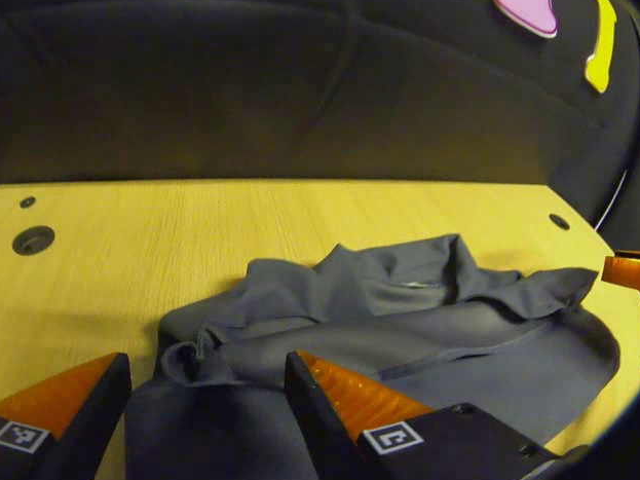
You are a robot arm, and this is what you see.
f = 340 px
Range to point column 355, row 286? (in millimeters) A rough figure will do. 291 mm
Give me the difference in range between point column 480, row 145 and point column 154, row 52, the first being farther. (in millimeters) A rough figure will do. 221 mm
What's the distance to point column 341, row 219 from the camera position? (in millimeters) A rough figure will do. 388 mm
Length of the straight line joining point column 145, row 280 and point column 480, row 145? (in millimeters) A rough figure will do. 488 mm
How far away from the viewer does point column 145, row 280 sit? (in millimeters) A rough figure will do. 254 mm
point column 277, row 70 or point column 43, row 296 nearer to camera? point column 43, row 296
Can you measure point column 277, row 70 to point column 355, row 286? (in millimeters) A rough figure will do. 240 mm
